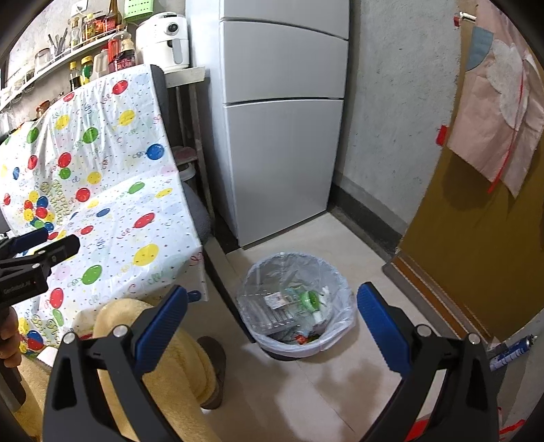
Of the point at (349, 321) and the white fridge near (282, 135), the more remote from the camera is the white fridge near (282, 135).
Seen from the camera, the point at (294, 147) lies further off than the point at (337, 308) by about 28.2 cm.
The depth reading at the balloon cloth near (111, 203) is 44.0 cm.
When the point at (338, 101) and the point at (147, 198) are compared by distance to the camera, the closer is the point at (147, 198).
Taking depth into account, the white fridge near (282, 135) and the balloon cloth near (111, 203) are 57.3 cm apart.
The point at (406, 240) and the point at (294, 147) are 59.1 cm apart.
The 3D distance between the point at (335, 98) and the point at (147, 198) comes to 74.2 cm.
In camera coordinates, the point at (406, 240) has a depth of 75.8 cm.
